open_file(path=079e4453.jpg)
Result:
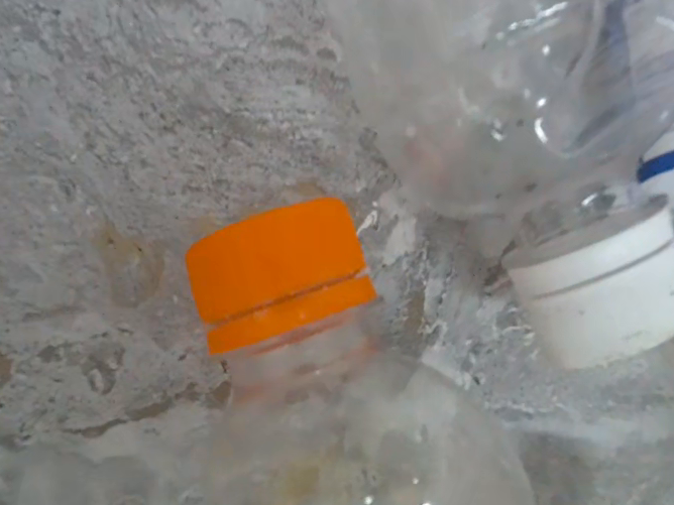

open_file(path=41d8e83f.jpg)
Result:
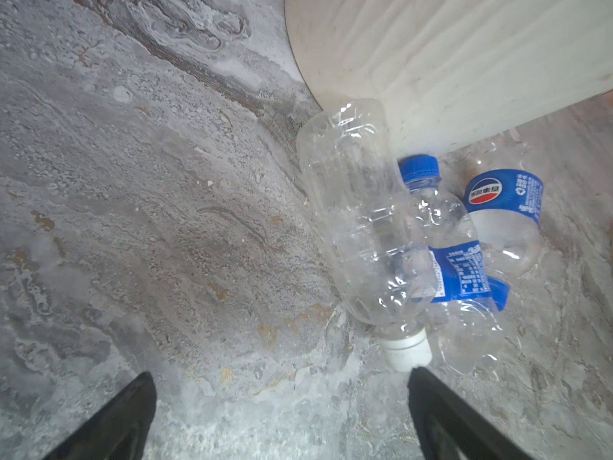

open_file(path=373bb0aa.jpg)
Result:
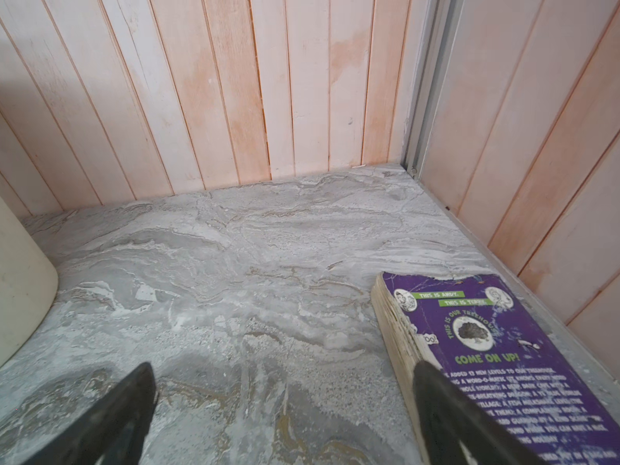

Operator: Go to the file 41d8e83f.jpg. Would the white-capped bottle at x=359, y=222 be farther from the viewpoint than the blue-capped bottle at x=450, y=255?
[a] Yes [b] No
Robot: [b]
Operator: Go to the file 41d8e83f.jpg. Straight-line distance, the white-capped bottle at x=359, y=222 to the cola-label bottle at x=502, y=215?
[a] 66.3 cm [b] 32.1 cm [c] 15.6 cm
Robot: [c]
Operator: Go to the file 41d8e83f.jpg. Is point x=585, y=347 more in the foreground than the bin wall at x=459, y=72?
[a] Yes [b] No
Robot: [b]
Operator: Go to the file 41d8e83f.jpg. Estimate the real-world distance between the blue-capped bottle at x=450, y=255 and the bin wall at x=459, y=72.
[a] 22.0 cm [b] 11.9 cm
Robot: [b]
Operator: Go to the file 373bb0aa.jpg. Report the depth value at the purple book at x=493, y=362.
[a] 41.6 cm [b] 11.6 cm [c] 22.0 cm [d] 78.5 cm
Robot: [c]
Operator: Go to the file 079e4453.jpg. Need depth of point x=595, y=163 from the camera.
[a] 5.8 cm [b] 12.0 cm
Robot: [b]
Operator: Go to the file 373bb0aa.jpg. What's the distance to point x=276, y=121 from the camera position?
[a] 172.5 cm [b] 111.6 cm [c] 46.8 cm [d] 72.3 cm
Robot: [c]
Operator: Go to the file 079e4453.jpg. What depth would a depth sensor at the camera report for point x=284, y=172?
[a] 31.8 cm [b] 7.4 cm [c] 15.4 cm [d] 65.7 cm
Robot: [c]
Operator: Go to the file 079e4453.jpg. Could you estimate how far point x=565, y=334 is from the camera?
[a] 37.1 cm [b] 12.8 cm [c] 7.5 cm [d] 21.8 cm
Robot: [b]
